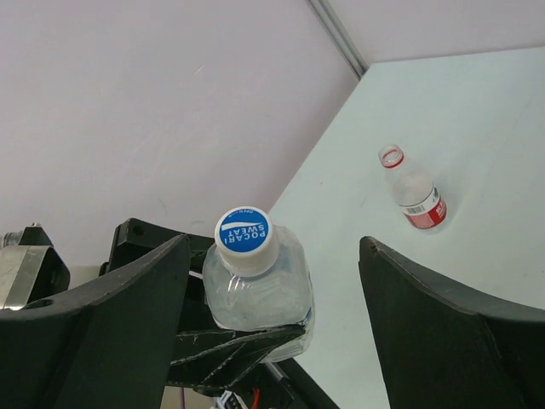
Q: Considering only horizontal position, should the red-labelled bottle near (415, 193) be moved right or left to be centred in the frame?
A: Left.
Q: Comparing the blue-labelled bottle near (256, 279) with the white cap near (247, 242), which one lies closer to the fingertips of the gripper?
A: The white cap.
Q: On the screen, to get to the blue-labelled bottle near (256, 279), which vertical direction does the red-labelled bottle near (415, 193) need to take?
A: Down.
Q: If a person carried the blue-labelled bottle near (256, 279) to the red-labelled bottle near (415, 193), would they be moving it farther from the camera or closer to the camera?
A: Farther.
